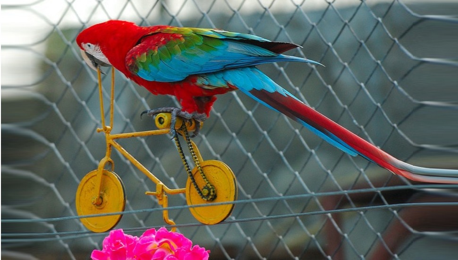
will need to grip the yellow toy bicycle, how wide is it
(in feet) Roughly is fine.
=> 1 ft
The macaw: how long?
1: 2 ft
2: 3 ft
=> 2
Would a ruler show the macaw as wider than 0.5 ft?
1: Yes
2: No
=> 1
